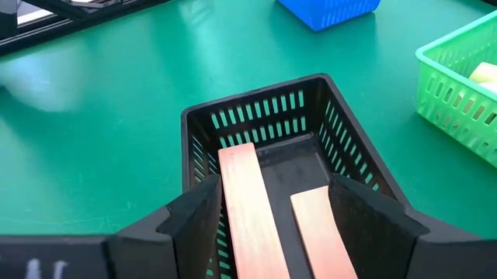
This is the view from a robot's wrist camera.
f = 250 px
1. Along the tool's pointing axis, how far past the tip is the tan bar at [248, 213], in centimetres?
4.0 centimetres ahead.
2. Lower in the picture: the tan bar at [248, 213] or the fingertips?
In the picture, the tan bar at [248, 213] appears lower than the fingertips.
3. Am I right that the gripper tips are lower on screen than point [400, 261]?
No.
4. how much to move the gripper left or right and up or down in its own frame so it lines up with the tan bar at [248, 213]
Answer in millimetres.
The alignment correction needed for the tan bar at [248, 213] in gripper coordinates is 11 millimetres to the left and 46 millimetres down.
